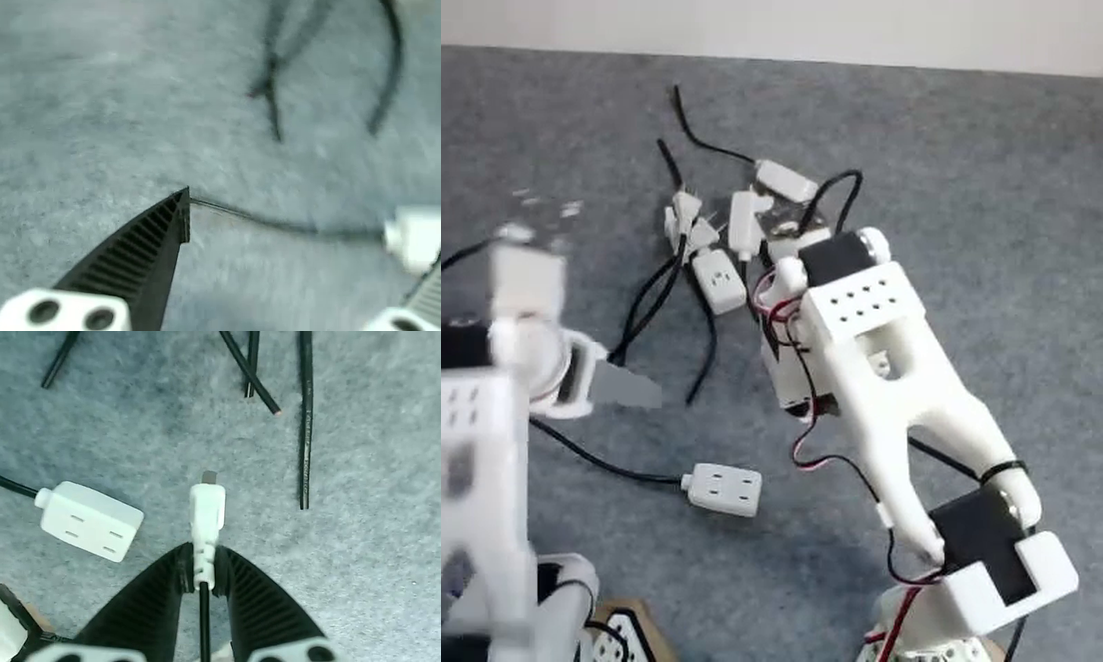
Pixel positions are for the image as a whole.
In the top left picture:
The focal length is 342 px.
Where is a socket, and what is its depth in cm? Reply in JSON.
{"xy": [416, 238], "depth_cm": 18.0}
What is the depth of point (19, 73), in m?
0.219
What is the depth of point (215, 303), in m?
0.217
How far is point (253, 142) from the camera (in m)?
0.203
